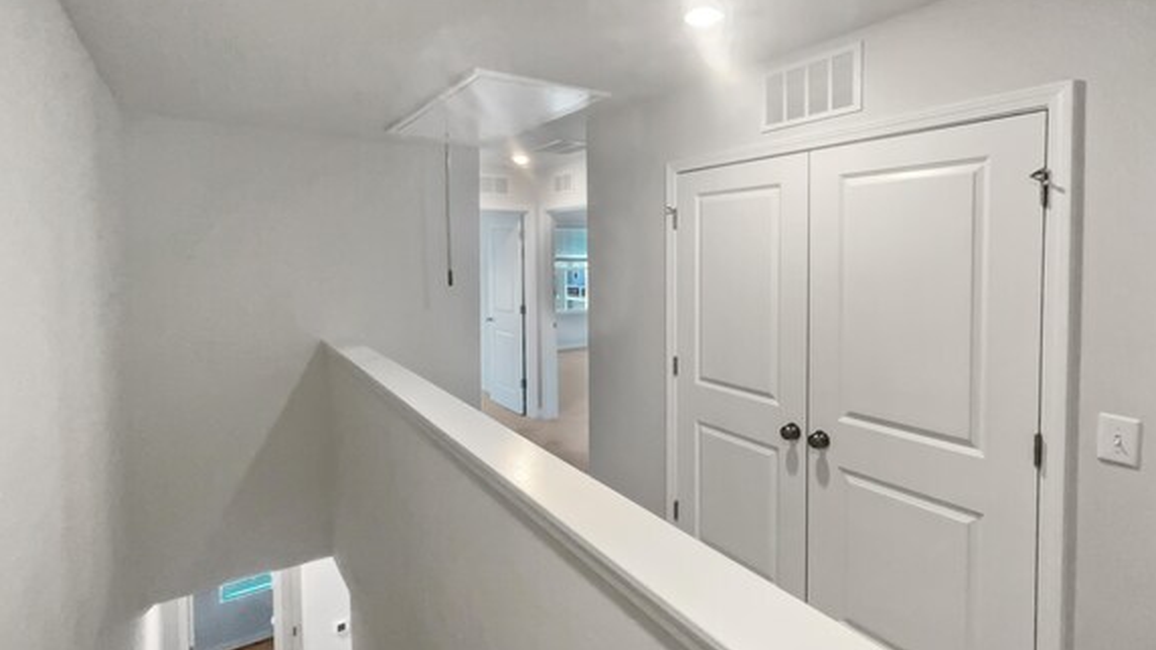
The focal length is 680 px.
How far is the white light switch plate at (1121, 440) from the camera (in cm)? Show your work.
Opposite edges: (1118, 414), (1118, 466)
Physical size ≈ 12.5 cm
Apparent size = 466 − 414 = 52 px
Depth = focal length × physical size ÷ apparent size = 680 × 12.5 ÷ 52 = 163.5 cm
